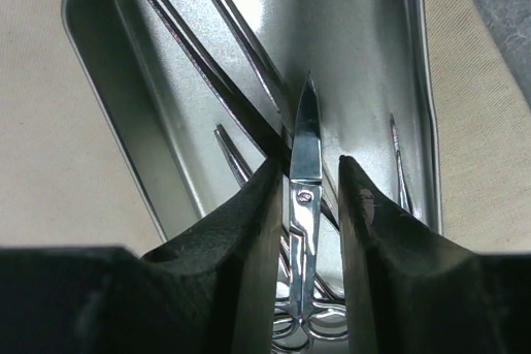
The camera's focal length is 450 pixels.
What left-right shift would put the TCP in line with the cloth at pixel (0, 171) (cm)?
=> left by 11.6 centimeters
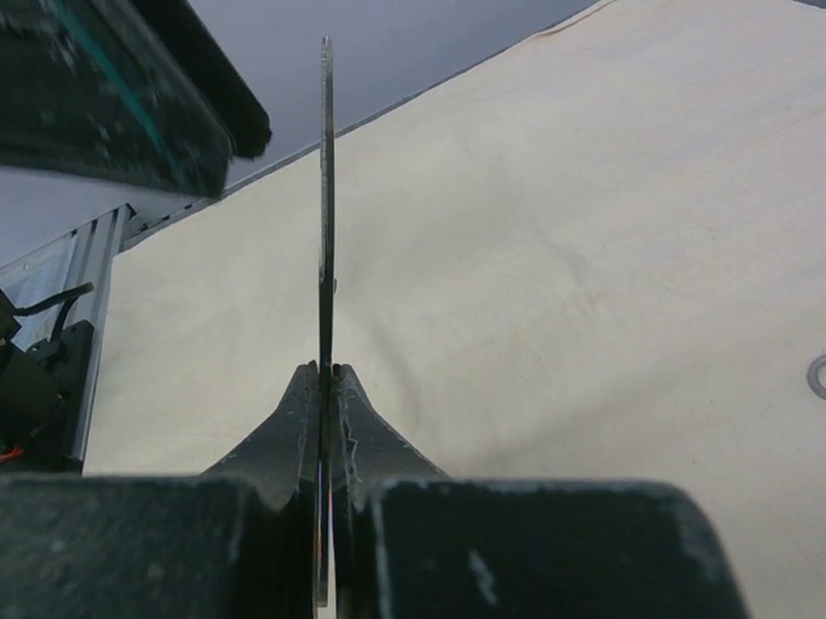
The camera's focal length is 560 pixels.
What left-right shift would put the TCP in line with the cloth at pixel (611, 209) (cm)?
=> right by 17.5 centimeters
